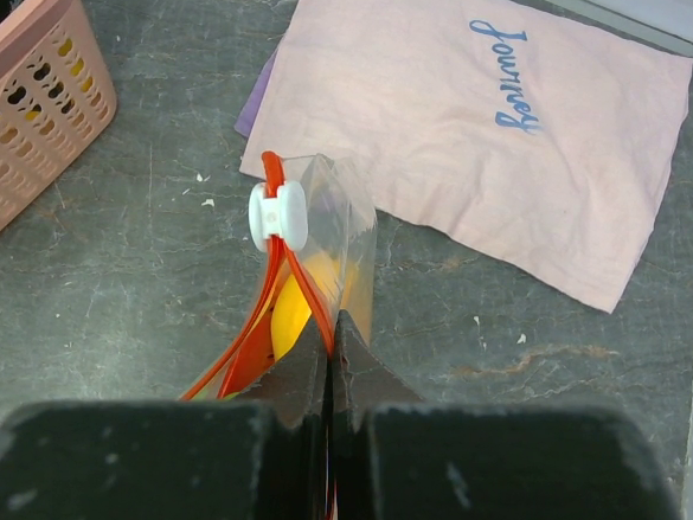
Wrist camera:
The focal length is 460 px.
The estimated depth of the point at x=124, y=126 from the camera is 16.2 inches.
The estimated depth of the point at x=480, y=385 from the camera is 16.5 inches.
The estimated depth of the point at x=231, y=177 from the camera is 16.5 inches.
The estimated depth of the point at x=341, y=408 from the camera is 3.0 inches.
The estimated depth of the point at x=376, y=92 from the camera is 17.6 inches.
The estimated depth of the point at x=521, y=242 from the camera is 17.5 inches.
